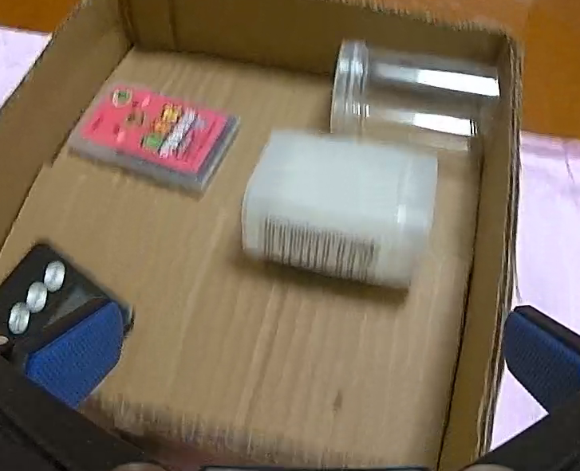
Input: From where this photo was taken, how far away is point [36, 292]?
Output: 10.7 inches
Input: Please tell me the depth of point [169, 94] as seen from the camera.
Output: 14.0 inches
Input: Looking at this photo, what's the depth of point [161, 26]?
Output: 14.2 inches
Input: Which of point [2, 40] and point [260, 398] is at the front, depth-wise?
Output: point [260, 398]
Input: Give me the depth of point [379, 319].
Output: 10.9 inches
